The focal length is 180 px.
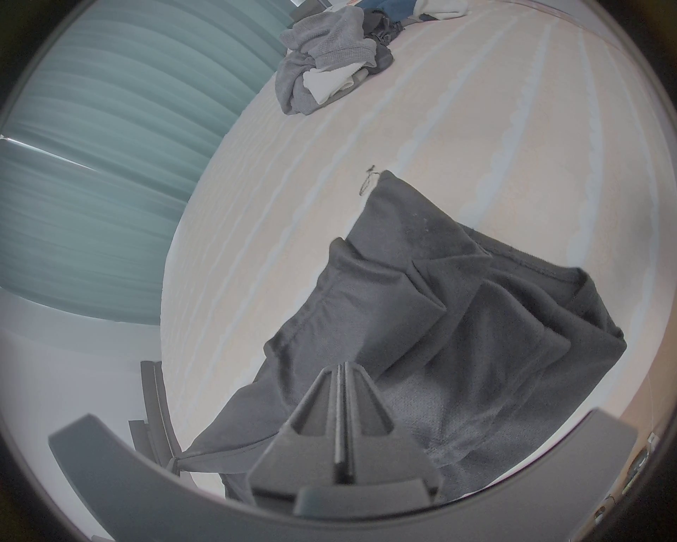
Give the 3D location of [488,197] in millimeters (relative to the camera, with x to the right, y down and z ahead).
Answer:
(106, -52, 100)

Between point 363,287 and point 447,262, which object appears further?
point 363,287

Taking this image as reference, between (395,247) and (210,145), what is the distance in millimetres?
1547

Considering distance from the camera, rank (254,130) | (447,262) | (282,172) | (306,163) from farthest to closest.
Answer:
(254,130), (282,172), (306,163), (447,262)

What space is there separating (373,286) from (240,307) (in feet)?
0.666

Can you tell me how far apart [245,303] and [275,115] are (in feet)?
1.474

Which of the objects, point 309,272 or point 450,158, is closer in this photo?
point 450,158

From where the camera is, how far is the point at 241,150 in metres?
0.436

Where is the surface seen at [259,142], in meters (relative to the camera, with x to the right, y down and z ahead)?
(-0.188, -0.308, 0.359)

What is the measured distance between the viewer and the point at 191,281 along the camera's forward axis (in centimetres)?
42.4

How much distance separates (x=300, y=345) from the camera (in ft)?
0.478

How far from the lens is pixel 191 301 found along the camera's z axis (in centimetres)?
39.4

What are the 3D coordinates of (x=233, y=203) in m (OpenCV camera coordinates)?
(-0.221, -0.145, 0.341)

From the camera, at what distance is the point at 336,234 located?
0.165 m

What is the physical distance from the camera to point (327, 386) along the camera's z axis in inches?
2.70

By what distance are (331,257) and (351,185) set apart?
78 millimetres

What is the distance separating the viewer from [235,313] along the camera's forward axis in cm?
24.4

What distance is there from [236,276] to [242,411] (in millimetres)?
190

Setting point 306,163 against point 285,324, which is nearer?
point 285,324

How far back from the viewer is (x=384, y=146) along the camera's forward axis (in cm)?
15.6

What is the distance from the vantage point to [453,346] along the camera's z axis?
9.6cm

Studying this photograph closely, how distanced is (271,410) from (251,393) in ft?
0.140

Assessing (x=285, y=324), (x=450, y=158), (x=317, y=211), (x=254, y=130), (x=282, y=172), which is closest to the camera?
(x=450, y=158)
